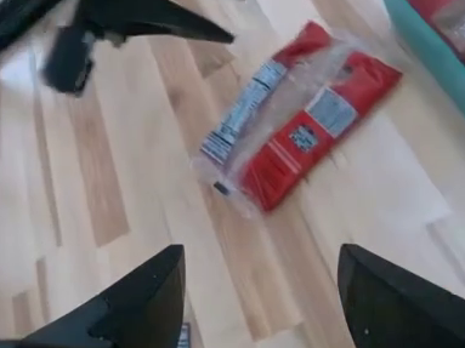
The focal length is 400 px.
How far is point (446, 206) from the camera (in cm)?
28.3
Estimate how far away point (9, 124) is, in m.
0.546
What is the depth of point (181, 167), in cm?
39.8
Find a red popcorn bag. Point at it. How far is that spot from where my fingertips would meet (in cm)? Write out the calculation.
Where the fingertips would meet: pixel (264, 263), depth: about 10.9 cm
Red popcorn bag: pixel (330, 90), depth: about 33.4 cm
Forward = object depth - fingertip depth = 33.4 - 10.9 = 22.5 cm
Right of the fingertips: about 7.8 cm
Down from the fingertips: about -10.7 cm
Distance = sqrt(forward^2 + right^2 + down^2) = sqrt(22.5^2 + 7.8^2 + (-10.7)^2) = 26.1 cm
